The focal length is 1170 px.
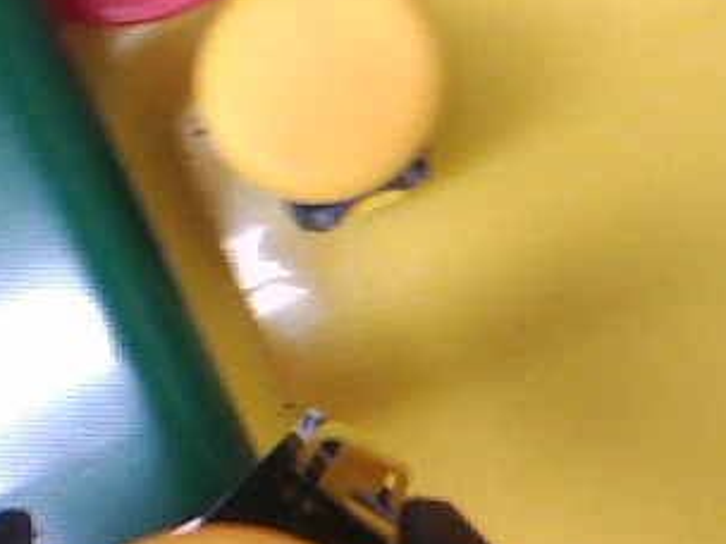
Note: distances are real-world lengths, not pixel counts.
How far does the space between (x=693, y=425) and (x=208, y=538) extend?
186 mm

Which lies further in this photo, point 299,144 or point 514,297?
point 514,297

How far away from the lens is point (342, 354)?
260mm

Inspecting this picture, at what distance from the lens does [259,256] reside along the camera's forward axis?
0.850ft

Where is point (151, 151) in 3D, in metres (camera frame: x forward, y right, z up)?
(0.228, -0.041, 0.024)

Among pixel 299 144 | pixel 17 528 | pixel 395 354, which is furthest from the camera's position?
pixel 395 354

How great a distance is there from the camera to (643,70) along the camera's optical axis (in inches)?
10.32

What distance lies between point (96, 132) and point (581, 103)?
4.44 inches

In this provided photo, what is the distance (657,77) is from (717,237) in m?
0.036

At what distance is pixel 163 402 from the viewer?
0.193m

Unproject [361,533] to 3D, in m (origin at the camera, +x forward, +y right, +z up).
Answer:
(0.113, 0.000, -0.025)

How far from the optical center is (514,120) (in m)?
0.262

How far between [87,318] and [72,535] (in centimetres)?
3.6

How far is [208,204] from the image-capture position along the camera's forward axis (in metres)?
0.258

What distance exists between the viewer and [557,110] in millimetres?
262

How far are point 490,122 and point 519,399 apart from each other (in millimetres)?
60

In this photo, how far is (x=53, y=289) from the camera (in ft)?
0.629

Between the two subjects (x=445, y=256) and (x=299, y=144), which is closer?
(x=299, y=144)

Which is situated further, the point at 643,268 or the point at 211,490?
the point at 643,268

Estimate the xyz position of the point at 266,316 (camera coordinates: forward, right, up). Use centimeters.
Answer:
(25.8, -2.1, -1.0)

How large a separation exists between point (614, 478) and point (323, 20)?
128mm

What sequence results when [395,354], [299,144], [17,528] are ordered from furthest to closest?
1. [395,354]
2. [299,144]
3. [17,528]

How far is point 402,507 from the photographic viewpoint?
0.115m
